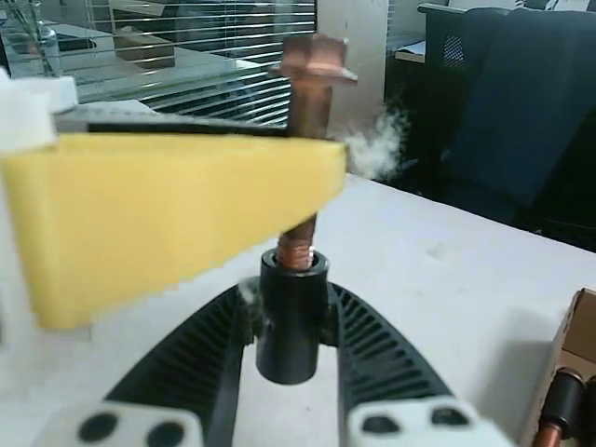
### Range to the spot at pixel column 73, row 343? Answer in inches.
~10.6 in

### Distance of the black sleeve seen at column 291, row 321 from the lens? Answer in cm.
~11.9 cm

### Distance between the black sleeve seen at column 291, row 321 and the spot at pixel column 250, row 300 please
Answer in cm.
~1.3 cm

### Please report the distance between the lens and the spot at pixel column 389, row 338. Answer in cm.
~10.3 cm

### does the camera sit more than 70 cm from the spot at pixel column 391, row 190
Nope

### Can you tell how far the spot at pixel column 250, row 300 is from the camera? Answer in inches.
~4.7 in

